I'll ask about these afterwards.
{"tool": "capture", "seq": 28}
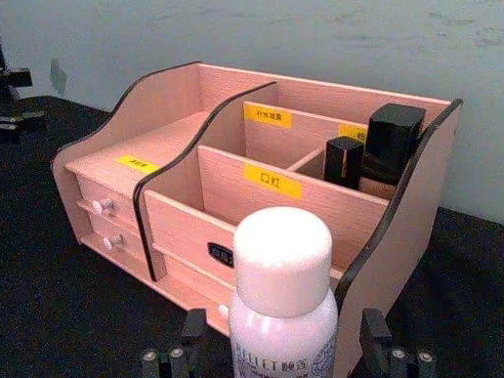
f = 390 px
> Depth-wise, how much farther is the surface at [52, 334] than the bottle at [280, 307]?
Depth difference is 15.4 centimeters.
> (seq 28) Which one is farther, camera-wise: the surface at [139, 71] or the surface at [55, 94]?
My answer is the surface at [55, 94].
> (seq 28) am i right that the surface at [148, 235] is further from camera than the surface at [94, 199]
Nope
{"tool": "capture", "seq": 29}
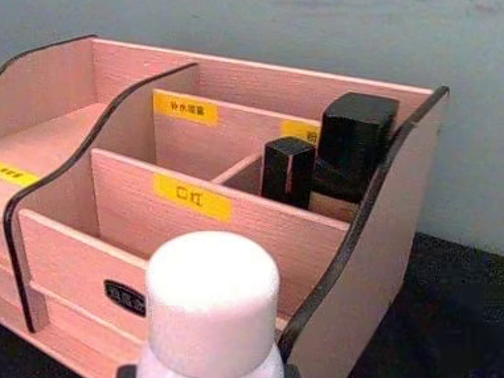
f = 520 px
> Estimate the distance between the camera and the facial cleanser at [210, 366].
I'd estimate 11.9 centimeters.
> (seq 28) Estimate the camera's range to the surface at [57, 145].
I'd estimate 60.3 centimeters.
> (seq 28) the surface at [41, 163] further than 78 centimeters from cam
Nope
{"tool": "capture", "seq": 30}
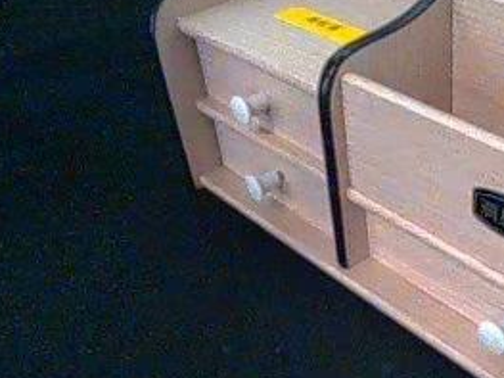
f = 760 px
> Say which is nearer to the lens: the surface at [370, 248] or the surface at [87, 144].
The surface at [370, 248] is nearer.
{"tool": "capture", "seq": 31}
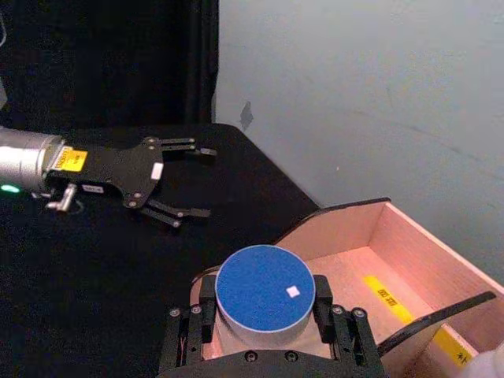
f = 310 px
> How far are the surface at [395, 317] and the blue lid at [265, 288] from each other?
It's about 15.5 centimeters.
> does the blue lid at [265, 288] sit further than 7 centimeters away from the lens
Yep
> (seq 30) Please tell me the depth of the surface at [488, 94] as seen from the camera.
About 28.7 centimeters.
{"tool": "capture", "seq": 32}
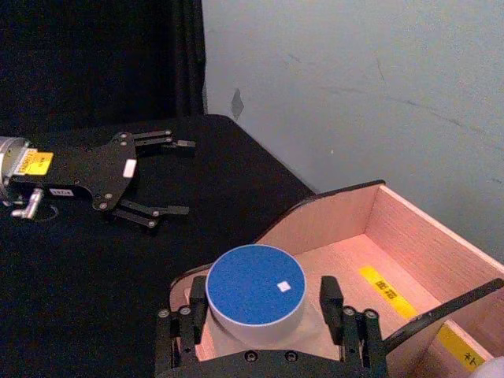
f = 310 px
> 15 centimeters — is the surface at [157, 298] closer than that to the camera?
Nope
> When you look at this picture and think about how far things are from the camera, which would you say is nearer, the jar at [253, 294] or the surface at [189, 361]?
It looks like the surface at [189, 361] is nearer.
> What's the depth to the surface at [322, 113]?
Looks like 45.2 centimeters.
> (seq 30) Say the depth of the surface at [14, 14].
Looks like 64.2 centimeters.
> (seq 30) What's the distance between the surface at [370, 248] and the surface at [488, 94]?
Estimated: 7.7 centimeters.
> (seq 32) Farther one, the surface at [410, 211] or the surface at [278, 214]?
The surface at [278, 214], by depth.
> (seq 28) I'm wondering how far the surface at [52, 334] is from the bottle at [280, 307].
23.1 centimeters or so.
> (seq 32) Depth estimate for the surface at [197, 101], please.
I'd estimate 90.4 centimeters.
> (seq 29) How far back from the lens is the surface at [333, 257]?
Estimated at 24.0 centimeters.
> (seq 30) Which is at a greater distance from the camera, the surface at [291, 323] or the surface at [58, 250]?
The more distant is the surface at [58, 250].
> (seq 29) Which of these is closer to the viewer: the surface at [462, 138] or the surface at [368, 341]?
The surface at [368, 341] sits closer.
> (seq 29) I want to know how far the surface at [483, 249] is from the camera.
That's 43.1 centimeters.
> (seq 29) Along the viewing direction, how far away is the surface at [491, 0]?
Estimated at 36.3 centimeters.
